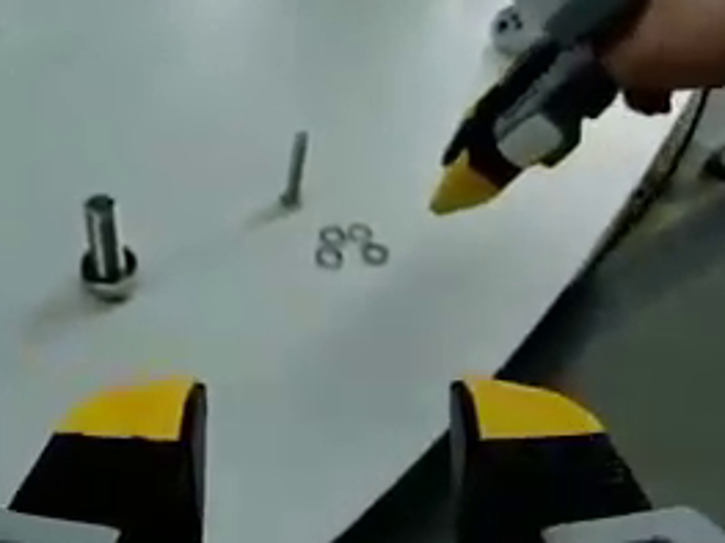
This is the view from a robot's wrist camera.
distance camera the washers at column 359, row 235 41.9 cm.
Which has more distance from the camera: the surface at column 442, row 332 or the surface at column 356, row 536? The surface at column 442, row 332.
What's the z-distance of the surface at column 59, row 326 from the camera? 31.1 cm.
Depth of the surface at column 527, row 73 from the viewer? 32.1 cm.
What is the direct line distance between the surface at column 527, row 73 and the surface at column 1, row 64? 48.0 cm.
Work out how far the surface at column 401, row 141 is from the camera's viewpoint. 50.9 cm.
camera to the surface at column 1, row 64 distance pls 46.4 cm.
